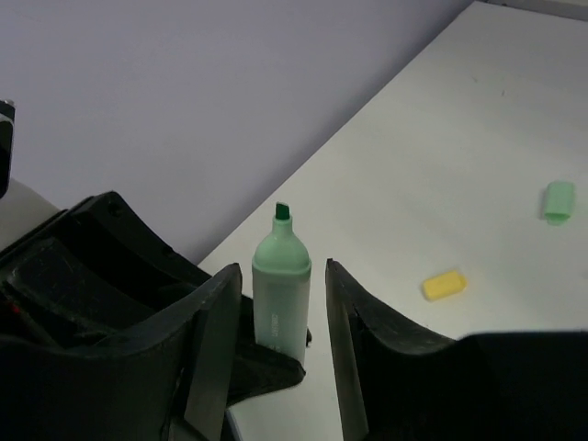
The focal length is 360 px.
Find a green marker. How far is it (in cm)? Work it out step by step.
Position in the image: (282, 265)
Opposite edges: (252, 280), (308, 284)
Apparent size = √((308 - 252)² + (284 - 280)²) = 56 px
True size ≈ 2.3 cm
Distance = focal length × true size / apparent size = 360 × 2.3 / 56 = 14.8 cm
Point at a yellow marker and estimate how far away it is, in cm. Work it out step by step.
Position in the image: (452, 282)
Opposite edges: (423, 292), (465, 278)
Apparent size = √((465 - 423)² + (292 - 278)²) = 44 px
True size ≈ 4.6 cm
Distance = focal length × true size / apparent size = 360 × 4.6 / 44 = 37.6 cm
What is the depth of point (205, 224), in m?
0.65
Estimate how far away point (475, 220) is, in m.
0.42
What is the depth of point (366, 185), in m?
0.54
